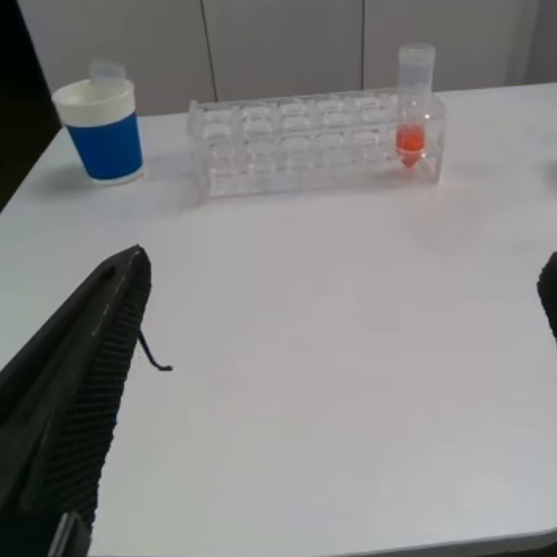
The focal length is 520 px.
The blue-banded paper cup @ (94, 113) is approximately 0.064 m in width.
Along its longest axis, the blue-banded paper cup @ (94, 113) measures 0.102 m.
